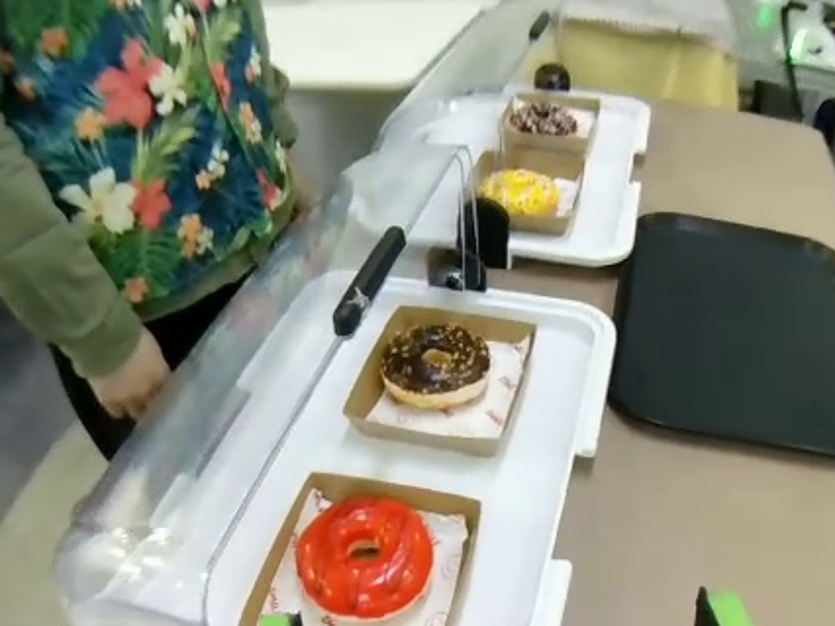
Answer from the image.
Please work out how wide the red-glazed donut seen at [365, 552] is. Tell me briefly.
Just about 90 mm.
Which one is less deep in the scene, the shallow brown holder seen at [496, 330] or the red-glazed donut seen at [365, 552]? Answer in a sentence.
The red-glazed donut is in front.
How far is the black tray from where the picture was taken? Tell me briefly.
Depth: 655 mm.
